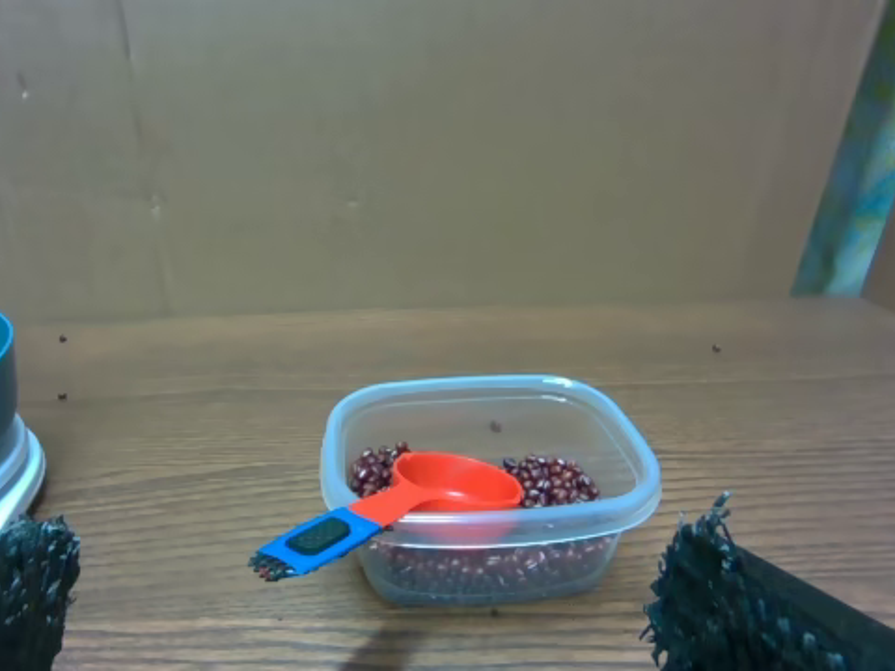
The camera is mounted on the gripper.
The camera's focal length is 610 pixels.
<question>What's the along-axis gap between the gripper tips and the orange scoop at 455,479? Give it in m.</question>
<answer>0.188 metres</answer>
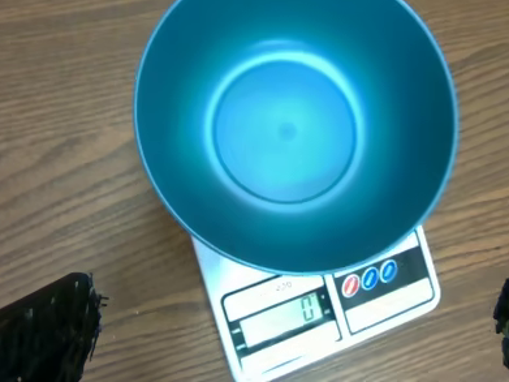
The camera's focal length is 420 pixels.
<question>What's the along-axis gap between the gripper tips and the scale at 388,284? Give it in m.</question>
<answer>0.149 metres</answer>
